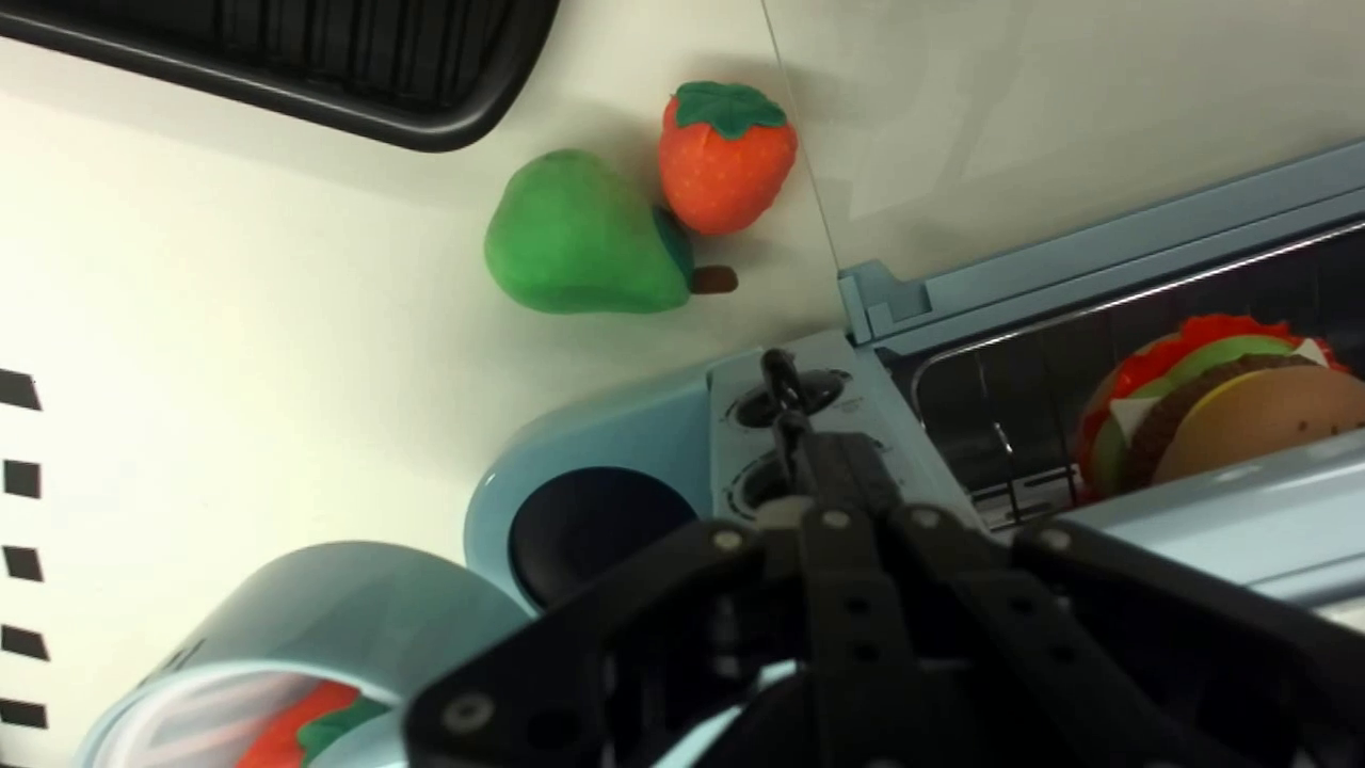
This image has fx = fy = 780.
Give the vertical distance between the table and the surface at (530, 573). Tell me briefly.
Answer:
Its height is 29 millimetres.
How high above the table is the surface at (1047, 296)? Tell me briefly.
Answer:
It's 37 millimetres up.
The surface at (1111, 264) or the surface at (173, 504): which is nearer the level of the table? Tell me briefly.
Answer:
It's the surface at (173, 504).
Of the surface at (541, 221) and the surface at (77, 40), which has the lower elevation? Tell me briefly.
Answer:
It's the surface at (77, 40).
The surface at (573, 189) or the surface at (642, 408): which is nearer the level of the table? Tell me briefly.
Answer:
The surface at (642, 408) is lower.
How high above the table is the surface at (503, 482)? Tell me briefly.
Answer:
Its height is 24 millimetres.
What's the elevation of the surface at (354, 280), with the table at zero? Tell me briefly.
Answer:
Its height is 0 millimetres.
